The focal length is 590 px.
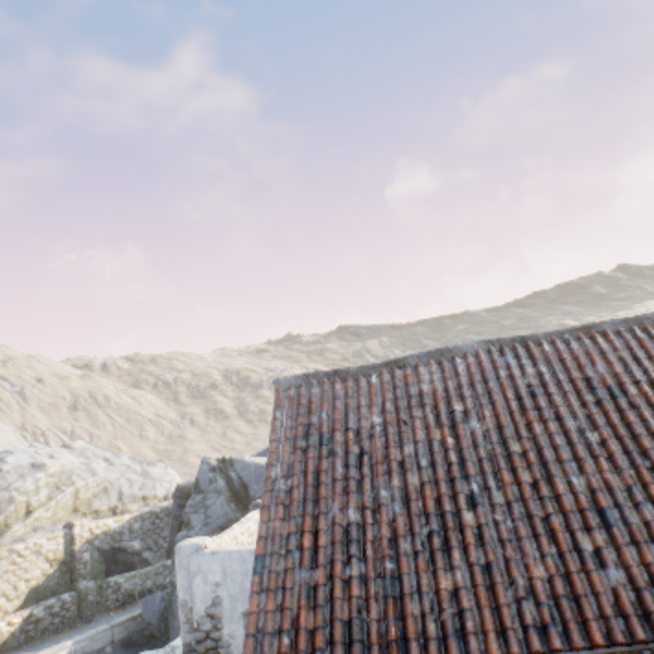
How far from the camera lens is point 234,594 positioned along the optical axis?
13334 mm

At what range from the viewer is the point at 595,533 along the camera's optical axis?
21.6 ft

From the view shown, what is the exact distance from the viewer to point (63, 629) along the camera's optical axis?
846 inches

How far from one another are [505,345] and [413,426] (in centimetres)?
204

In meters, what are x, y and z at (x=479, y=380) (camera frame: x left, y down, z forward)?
(-2.21, 0.72, 8.76)

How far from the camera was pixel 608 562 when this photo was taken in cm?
633

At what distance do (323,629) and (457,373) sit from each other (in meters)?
3.92

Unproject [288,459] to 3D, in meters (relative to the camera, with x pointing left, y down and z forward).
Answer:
(0.54, 1.78, 8.49)

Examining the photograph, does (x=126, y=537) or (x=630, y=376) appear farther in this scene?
(x=126, y=537)

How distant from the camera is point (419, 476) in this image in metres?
7.74

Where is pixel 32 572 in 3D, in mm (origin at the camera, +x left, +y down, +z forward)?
(10510, 8547, 22300)

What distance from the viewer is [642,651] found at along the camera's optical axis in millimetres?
5906

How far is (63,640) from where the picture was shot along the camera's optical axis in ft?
67.2

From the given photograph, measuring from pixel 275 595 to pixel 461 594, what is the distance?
2020 millimetres

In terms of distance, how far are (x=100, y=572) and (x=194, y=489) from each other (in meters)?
4.55

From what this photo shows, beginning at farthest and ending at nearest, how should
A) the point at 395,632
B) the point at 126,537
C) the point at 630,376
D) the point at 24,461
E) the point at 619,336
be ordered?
1. the point at 24,461
2. the point at 126,537
3. the point at 619,336
4. the point at 630,376
5. the point at 395,632

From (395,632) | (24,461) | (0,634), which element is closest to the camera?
(395,632)

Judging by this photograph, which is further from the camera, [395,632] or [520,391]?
[520,391]

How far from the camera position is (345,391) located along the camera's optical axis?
9.27 meters

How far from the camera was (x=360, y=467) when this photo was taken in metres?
8.10

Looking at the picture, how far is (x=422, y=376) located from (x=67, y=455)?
30892 mm

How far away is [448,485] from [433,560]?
39.5 inches

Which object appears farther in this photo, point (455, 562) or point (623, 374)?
point (623, 374)
